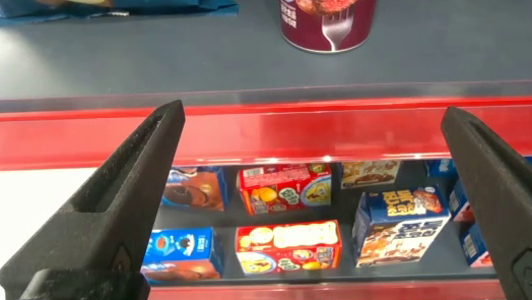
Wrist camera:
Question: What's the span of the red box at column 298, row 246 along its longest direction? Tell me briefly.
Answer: 14 centimeters.

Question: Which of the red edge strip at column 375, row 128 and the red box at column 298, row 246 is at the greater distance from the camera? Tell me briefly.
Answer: the red box

